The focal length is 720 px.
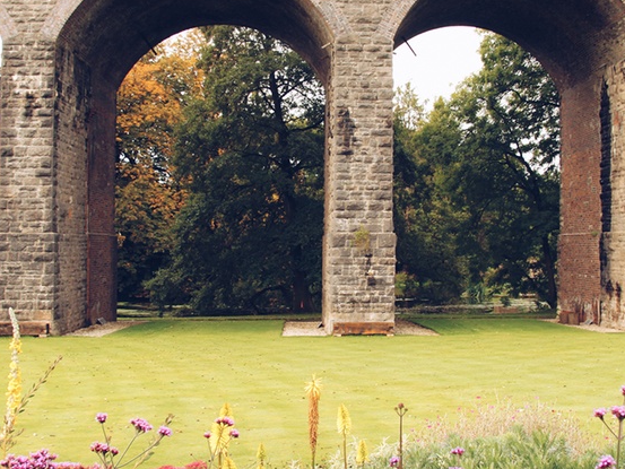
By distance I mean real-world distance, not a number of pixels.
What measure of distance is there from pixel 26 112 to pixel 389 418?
953cm

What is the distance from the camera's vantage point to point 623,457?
341 cm

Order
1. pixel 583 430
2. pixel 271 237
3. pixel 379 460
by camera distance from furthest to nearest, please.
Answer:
pixel 271 237 > pixel 583 430 > pixel 379 460

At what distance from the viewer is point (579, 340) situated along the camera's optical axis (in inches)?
466

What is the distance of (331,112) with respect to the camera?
526 inches

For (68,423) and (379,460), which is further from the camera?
(68,423)

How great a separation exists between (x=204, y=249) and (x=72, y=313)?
6.87m

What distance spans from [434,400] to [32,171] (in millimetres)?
8861

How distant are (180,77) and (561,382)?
18773 mm

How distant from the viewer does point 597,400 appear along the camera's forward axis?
660 cm

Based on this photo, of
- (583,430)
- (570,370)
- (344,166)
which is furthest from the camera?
(344,166)

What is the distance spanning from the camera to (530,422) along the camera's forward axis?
14.6 feet

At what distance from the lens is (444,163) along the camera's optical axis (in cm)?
2278

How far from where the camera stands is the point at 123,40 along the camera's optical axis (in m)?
15.0

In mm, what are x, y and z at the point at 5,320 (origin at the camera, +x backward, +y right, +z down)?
(-12665, -5339, 1491)

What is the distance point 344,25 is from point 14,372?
452 inches

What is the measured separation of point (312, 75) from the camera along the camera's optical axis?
20.7 metres

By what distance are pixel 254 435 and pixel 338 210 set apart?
7.50 meters

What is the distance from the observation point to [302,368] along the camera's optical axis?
8.95 m

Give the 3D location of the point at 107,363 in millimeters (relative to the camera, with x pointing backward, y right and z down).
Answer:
(-9603, -2697, 1699)

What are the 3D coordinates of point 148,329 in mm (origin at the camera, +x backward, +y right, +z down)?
(-14446, -3256, 1886)

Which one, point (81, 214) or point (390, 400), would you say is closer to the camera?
point (390, 400)

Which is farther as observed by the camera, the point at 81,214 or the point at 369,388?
the point at 81,214
